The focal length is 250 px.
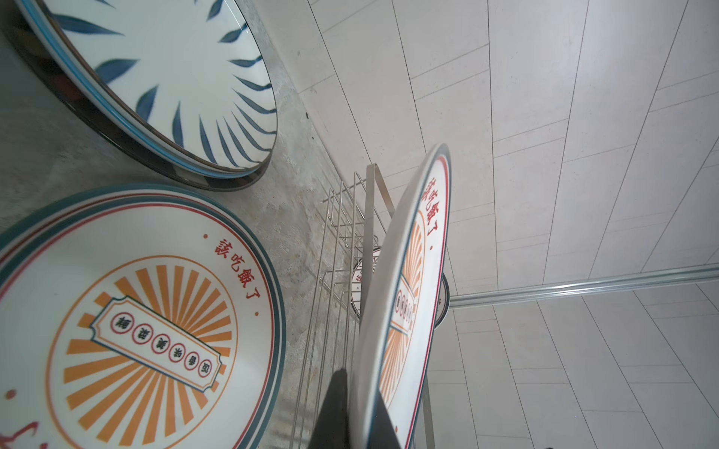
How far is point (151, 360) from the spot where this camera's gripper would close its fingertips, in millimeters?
135

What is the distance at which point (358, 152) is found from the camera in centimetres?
58.0

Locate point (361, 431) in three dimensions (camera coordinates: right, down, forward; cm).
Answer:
(0.4, 4.4, 6.2)

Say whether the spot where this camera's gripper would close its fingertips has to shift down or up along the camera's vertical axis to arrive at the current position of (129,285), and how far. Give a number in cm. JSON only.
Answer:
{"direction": "up", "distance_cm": 2.6}

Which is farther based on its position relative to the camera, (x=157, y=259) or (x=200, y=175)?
(x=200, y=175)

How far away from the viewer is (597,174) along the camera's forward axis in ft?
1.801

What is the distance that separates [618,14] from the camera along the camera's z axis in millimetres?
377

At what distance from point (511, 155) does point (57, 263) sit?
676 millimetres

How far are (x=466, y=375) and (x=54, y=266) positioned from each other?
942mm

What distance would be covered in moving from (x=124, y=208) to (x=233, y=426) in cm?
16.4

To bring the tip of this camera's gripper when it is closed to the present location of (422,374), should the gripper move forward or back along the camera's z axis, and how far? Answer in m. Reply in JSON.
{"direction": "forward", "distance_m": 0.104}

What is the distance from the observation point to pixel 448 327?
0.907 m

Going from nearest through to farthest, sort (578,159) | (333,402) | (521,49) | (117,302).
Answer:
(333,402) < (117,302) < (521,49) < (578,159)

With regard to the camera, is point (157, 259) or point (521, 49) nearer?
point (157, 259)

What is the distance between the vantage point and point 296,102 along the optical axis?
1.465ft

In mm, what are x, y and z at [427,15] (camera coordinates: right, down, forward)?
(129, -335, 401)

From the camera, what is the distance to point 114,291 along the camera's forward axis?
143 mm

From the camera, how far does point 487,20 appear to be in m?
0.397

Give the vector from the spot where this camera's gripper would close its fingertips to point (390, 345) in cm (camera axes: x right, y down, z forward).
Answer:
(2.6, 0.8, 5.5)

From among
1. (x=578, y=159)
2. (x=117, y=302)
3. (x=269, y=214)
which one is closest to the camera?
(x=117, y=302)

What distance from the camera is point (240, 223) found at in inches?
8.92

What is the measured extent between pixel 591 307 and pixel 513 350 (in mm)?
268

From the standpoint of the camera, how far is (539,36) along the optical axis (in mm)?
404

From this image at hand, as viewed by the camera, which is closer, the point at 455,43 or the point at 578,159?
the point at 455,43

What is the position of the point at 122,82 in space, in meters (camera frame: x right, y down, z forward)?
(-0.142, -0.094, 0.159)

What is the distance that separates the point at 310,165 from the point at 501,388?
0.809 metres

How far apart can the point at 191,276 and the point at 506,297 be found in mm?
971
